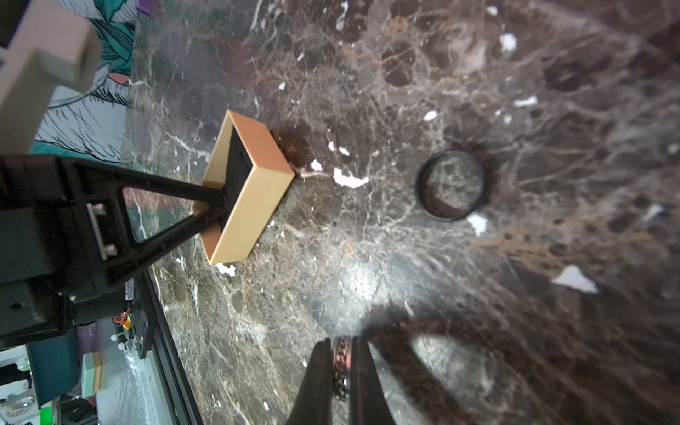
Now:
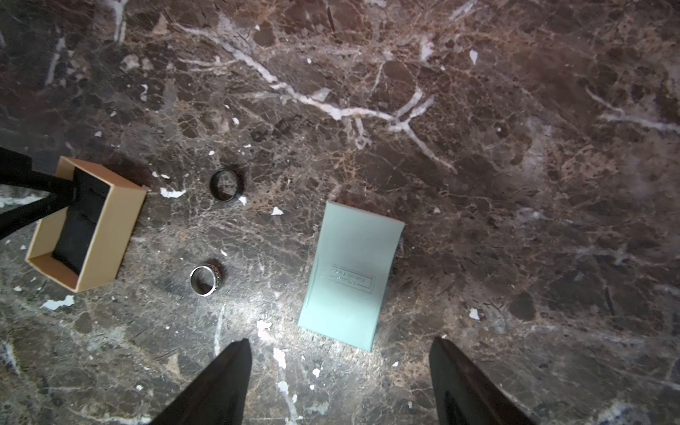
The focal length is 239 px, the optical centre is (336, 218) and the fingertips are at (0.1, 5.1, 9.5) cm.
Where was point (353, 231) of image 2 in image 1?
out of view
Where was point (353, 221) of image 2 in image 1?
out of view
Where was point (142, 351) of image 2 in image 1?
[275, 370]
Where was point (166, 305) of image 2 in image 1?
[309, 334]
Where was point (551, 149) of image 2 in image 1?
out of view
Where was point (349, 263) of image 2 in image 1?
out of view
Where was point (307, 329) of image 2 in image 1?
out of view
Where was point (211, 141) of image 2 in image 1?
[436, 92]
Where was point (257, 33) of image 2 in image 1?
out of view
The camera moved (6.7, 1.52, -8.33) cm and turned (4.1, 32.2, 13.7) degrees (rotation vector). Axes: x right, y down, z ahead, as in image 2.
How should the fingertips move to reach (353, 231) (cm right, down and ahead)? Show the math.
Same point in image 1: out of view, so can't triangulate
Depth by eye ≈ 15.1 cm
Right of the camera = (x − centre x) × depth ÷ focal length = (353 − 336) × 15.1 ÷ 239 = 1.1 cm
Down from the camera = (y − centre y) × depth ÷ focal length = (231 − 218) × 15.1 ÷ 239 = 0.8 cm
Offset = (right, down, depth) − fingertips = (1.1, 0.8, 15.1) − (0.1, 5.1, 9.5) = (1.0, -4.3, 5.6) cm
Would closing now pinch that exact spot? no
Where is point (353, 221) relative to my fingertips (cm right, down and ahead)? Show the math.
Same point in image 1: out of view, so can't triangulate
Depth by eye ≈ 15.1 cm
Right of the camera = (x − centre x) × depth ÷ focal length = (353 − 336) × 15.1 ÷ 239 = 1.1 cm
Down from the camera = (y − centre y) × depth ÷ focal length = (221 − 218) × 15.1 ÷ 239 = 0.2 cm
Offset = (right, down, depth) − fingertips = (1.1, 0.2, 15.1) − (0.1, 5.1, 9.5) = (1.0, -4.9, 5.6) cm
Would closing now pinch that exact spot? no
